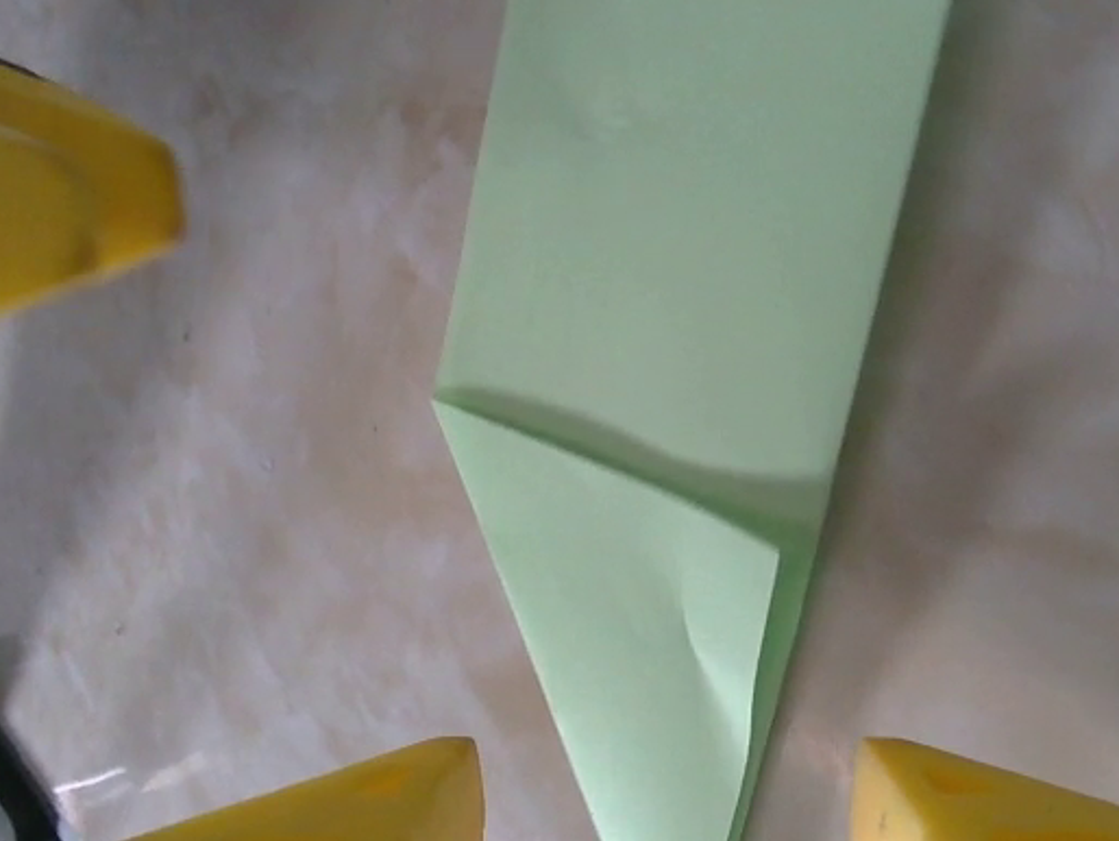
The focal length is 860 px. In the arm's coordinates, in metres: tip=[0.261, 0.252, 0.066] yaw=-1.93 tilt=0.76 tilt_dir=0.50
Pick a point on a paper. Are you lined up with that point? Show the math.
Paper: pixel (712, 88)
Spot straight below the gripper: (866, 679)
Offset right in the image: about -0.027 m
Offset up in the image: about 0.103 m
Image right, in the arm's axes = (cos(yaw), sin(yaw)) = (cos(-1.93), sin(-1.93)) = (-0.352, -0.936)
Image up, in the arm's axes = (-sin(yaw), cos(yaw)) = (0.936, -0.352)
Move = offset right * image right + offset up * image up = -0.027 * (-0.352, -0.936) + 0.103 * (0.936, -0.352) = (0.106, -0.011) m
New position = tip + move = (0.261, 0.252) + (0.106, -0.011) = (0.367, 0.241) m
Distance to move = sqrt(0.106^2 + (-0.011)^2) = 0.107 m
Lined up (within 0.02 m)? 0.107 >= 0.02, so no
